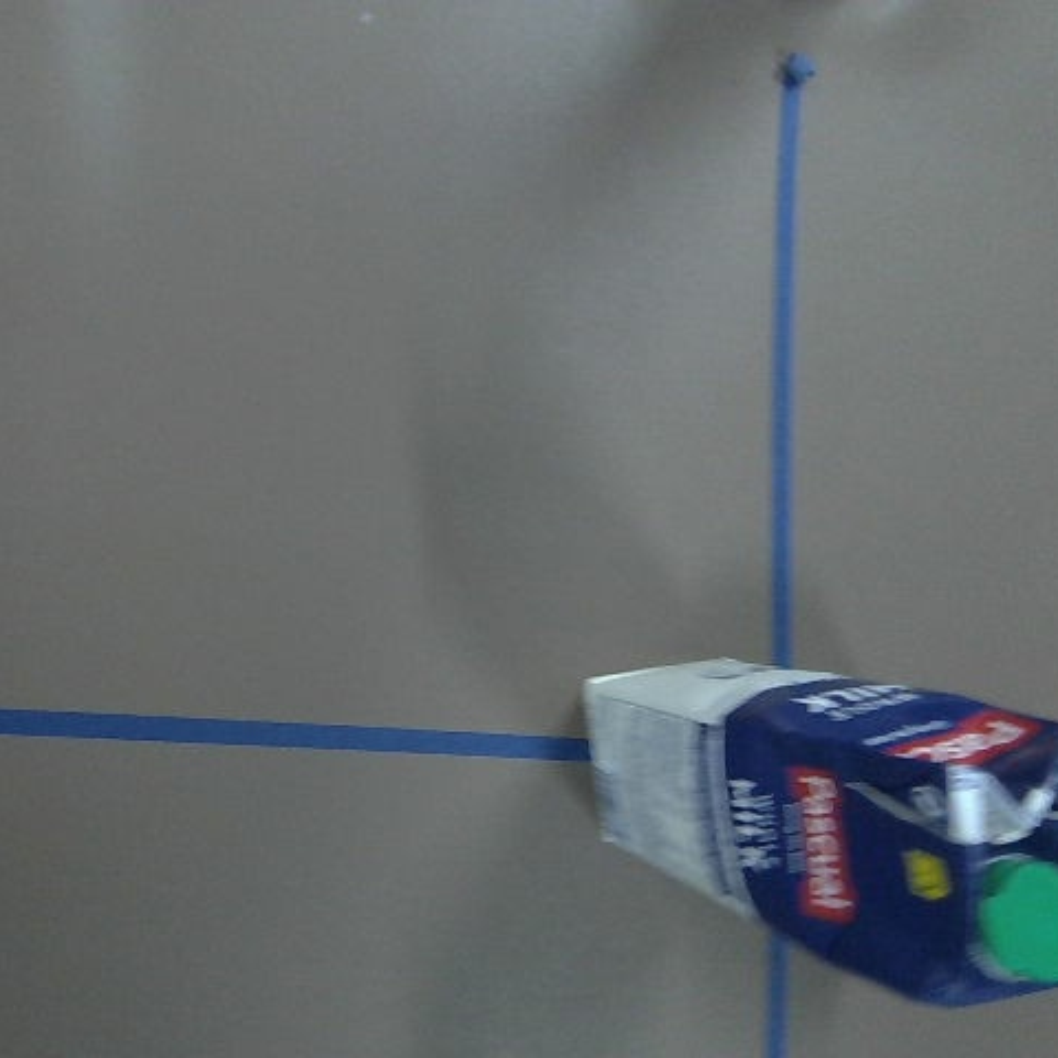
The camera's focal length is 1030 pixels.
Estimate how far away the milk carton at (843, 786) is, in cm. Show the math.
True span ~ 8.2 cm
Edges: (815, 953), (862, 681)
Span in the image = sqrt((862 - 815)**2 + (953 - 681)**2) = 276 px
Distance = focal length * true span / span in the image = 1030 * 8.2 / 276 = 30.6 cm
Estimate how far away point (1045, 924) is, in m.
0.24
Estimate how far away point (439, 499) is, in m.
0.44
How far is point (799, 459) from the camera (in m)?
0.48
